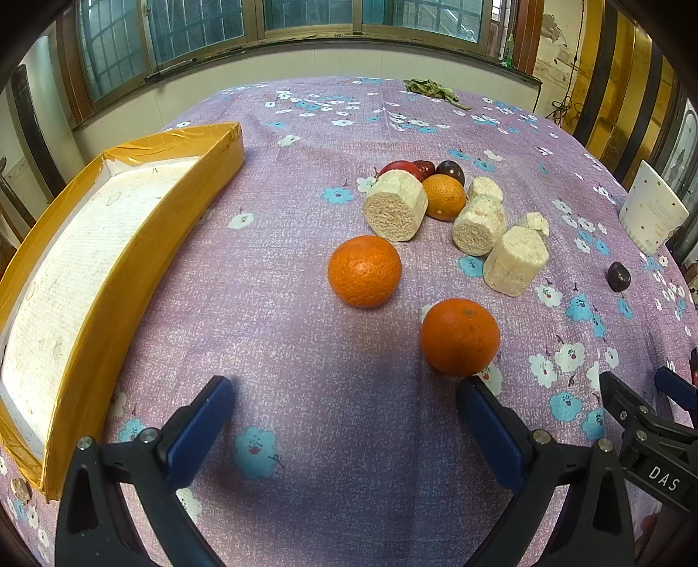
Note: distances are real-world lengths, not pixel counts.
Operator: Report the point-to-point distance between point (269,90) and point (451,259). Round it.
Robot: 46 centimeters
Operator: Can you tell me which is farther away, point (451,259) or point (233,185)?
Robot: Point (233,185)
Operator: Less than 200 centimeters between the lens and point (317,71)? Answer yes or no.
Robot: Yes
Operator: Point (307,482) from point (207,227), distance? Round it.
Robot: 17 centimeters
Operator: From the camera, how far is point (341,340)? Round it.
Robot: 12 centimeters
